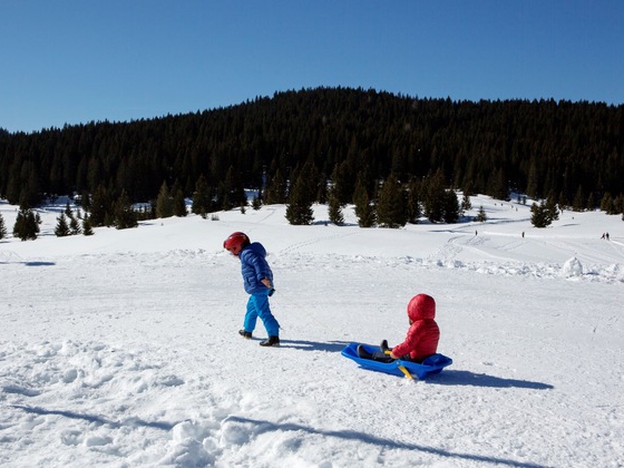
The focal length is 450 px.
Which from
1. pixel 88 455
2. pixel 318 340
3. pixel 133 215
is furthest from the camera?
pixel 133 215

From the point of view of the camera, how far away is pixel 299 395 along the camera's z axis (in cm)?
456

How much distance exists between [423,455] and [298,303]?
6.40m

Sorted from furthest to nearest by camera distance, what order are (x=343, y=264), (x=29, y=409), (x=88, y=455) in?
(x=343, y=264) → (x=29, y=409) → (x=88, y=455)

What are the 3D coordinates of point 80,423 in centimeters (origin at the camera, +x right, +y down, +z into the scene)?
(-200, 164, 396)

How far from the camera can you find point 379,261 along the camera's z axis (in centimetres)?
1592

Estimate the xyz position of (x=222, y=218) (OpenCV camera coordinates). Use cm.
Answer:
(-1260, -211, 6386)

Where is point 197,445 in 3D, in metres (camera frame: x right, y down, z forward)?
(-0.90, 1.67, 3.58)

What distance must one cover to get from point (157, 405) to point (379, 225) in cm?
5316

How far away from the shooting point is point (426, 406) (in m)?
4.37

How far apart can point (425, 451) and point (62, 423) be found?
307 cm

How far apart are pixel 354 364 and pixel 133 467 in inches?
115

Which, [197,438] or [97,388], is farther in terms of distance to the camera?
[97,388]

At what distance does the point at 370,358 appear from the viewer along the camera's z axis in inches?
218

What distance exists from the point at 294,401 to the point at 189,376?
1.39 m

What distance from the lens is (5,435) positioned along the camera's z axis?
3724 mm

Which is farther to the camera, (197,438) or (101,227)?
(101,227)

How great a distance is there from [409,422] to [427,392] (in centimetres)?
79

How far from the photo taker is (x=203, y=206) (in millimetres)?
77828

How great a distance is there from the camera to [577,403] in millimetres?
4455

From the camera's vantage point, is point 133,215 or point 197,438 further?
point 133,215

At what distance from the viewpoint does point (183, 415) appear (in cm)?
410

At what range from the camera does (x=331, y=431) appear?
377cm
